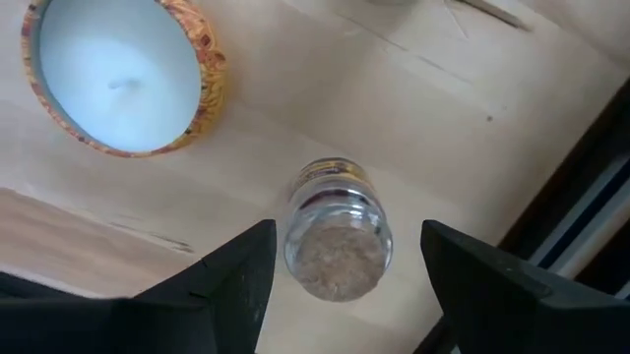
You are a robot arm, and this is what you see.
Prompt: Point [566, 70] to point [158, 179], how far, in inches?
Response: The actual distance between point [566, 70] and point [158, 179] is close to 8 in.

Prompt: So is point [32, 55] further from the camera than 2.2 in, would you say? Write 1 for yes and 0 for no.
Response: 1

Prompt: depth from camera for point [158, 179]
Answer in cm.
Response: The z-distance from the camera to point [158, 179] is 16 cm.

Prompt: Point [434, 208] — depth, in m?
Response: In this image, the depth of point [434, 208] is roughly 0.17 m.

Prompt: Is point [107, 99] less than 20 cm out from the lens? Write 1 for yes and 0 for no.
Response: 1

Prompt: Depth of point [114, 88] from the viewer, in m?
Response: Relative to the camera, point [114, 88] sits at a depth of 0.11 m.

